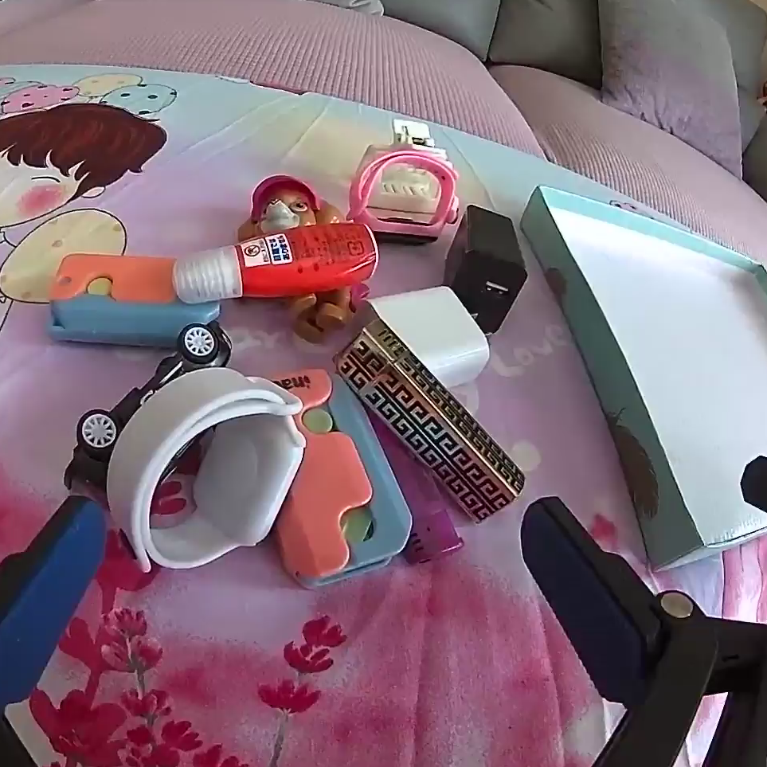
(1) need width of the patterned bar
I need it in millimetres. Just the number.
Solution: 23
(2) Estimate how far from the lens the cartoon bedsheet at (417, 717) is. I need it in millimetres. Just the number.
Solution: 114
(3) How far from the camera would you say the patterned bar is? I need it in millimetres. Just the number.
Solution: 162
